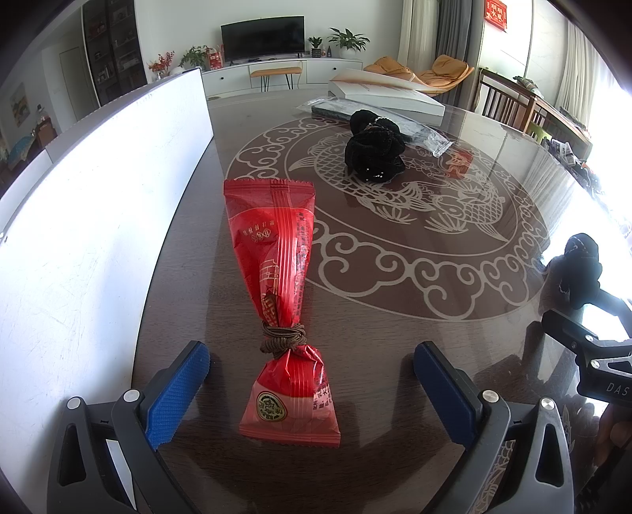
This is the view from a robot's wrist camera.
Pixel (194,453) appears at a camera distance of 84 millimeters.
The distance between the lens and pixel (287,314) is 89 millimeters.
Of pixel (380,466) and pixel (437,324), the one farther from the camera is pixel (437,324).
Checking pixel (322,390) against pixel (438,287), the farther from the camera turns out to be pixel (438,287).
